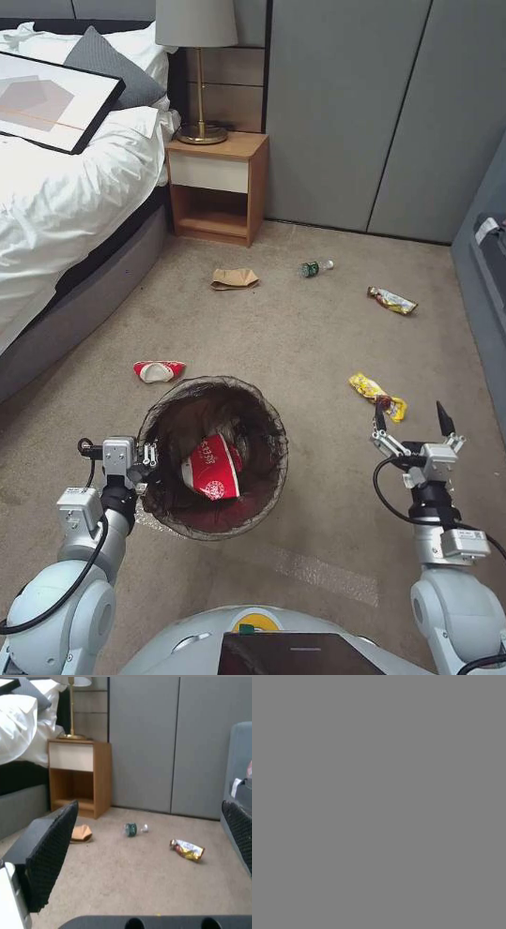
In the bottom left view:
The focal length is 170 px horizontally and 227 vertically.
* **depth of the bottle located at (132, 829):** 110.6 cm.
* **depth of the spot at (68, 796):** 159.7 cm.
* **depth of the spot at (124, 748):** 150.8 cm.
